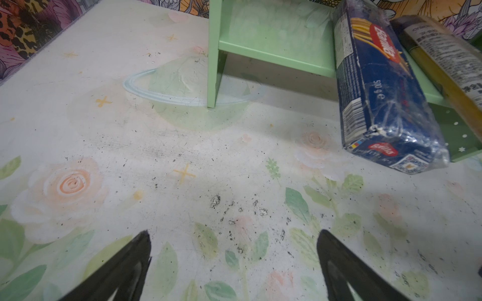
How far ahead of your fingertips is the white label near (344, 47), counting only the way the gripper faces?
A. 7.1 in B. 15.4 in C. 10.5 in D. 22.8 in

A.

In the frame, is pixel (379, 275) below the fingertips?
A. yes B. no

A.

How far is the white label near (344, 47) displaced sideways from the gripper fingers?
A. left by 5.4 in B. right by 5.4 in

B.

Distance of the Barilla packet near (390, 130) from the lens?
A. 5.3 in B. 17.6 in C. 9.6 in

A.

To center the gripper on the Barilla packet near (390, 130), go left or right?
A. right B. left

A.

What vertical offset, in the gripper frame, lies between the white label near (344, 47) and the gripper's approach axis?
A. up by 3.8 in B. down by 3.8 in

A.

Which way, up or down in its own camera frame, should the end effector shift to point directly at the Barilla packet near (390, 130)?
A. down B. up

B.

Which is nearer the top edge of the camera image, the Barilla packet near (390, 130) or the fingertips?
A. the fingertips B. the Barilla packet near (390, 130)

B.

